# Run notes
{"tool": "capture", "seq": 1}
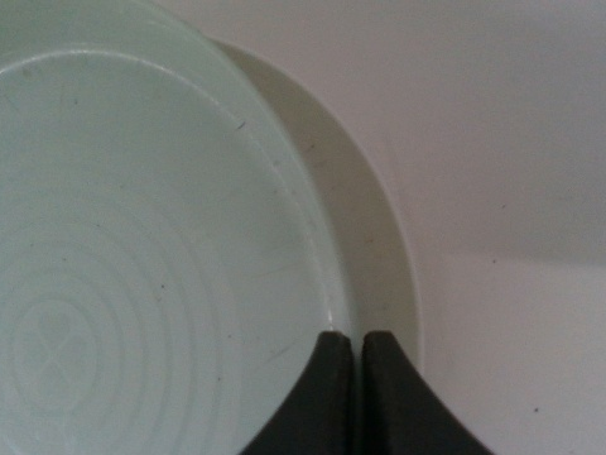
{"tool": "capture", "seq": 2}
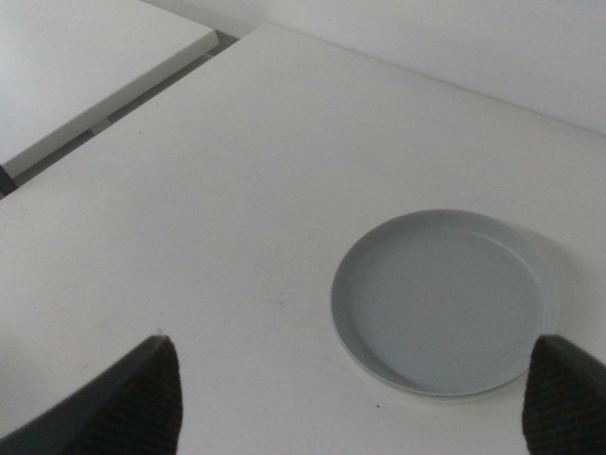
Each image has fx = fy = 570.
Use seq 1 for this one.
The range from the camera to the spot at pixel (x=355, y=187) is 163mm.
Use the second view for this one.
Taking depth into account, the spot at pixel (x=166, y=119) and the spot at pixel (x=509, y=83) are 416mm apart.
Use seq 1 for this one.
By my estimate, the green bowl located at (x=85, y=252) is 169mm from the camera.
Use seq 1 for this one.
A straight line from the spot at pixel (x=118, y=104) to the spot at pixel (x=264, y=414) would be 98mm long.
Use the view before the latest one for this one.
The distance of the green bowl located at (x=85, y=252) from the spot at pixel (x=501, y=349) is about 120mm.
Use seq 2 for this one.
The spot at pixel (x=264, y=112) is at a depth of 713mm.
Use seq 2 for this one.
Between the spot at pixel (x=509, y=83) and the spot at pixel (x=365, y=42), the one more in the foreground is the spot at pixel (x=509, y=83).
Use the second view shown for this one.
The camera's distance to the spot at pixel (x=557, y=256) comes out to 501mm.
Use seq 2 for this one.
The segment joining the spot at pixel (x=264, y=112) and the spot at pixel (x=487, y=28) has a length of 274mm.
